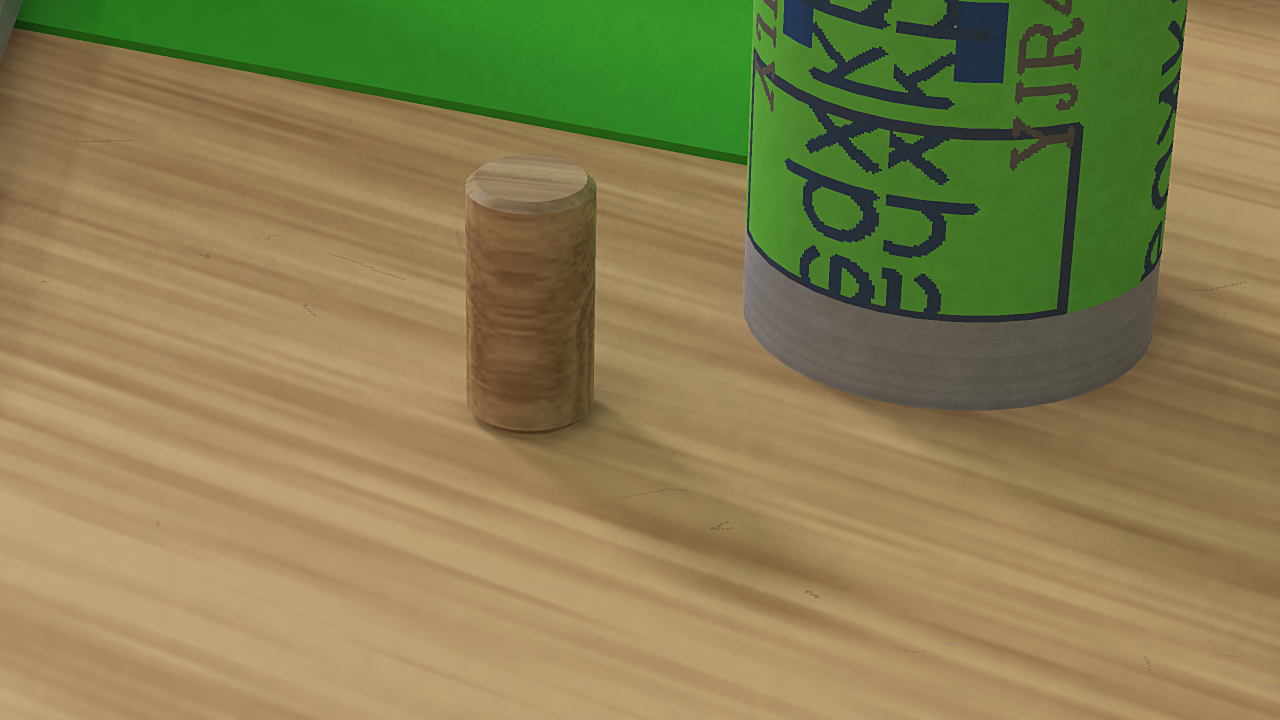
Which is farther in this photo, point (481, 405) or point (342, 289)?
point (342, 289)

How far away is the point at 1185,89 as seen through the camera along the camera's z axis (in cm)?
60.8

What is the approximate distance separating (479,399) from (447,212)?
0.245 ft

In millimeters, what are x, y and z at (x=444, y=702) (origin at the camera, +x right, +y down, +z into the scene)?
(-25, 44, 425)

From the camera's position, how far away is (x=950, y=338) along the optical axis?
0.492 metres

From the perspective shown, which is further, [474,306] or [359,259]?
[359,259]

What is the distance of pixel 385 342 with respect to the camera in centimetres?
51.3

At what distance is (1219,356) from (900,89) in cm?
7.6

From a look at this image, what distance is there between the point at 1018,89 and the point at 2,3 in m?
0.216

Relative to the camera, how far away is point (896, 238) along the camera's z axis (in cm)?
48.6

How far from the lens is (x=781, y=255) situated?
1.648 ft

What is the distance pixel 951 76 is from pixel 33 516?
5.69 inches

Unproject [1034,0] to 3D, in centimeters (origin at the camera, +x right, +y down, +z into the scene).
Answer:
(5.6, -5.1, 46.7)

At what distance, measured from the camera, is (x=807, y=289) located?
500 millimetres

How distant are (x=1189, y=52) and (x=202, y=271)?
202mm

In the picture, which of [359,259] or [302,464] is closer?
[302,464]

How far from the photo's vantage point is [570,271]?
18.76 inches

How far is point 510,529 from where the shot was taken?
18.27 inches

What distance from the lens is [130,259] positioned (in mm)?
537

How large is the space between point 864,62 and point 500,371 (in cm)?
7.0

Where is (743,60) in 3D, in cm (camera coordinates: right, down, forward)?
(1.9, -5.6, 61.2)
